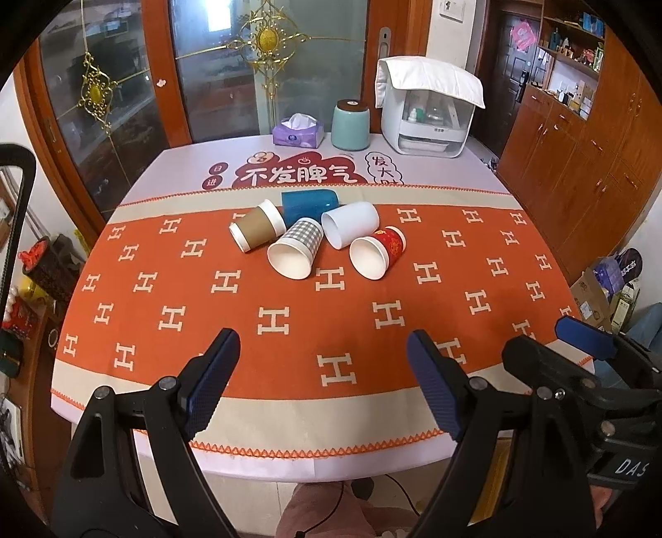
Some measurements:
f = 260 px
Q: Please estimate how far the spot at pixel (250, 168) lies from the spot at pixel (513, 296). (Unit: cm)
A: 70.0 centimetres
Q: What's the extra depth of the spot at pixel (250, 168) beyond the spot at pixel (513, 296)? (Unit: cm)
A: 23.4 centimetres
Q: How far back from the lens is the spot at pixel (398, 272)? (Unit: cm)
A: 43.4 centimetres
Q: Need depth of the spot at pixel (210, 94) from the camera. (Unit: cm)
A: 65.6 centimetres
